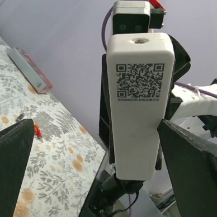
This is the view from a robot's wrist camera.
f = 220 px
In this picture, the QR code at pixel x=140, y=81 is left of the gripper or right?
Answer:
right
